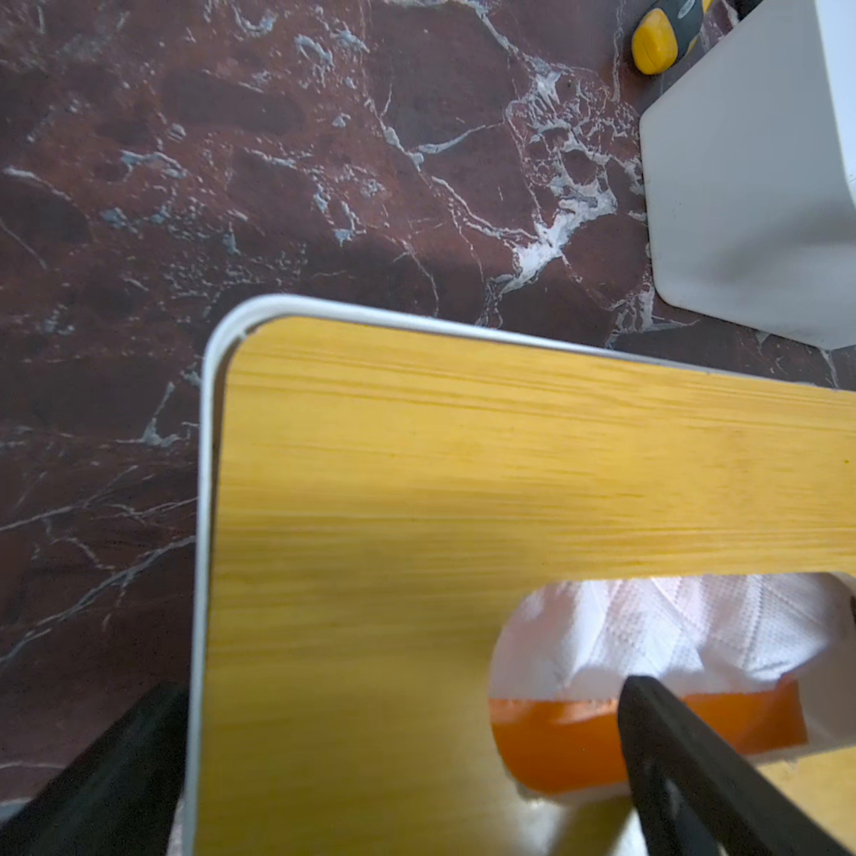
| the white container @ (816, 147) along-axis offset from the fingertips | 17.7 cm. |
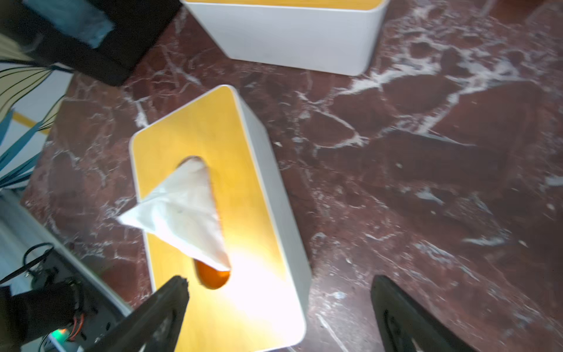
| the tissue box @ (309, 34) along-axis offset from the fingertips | 17.9 cm. |
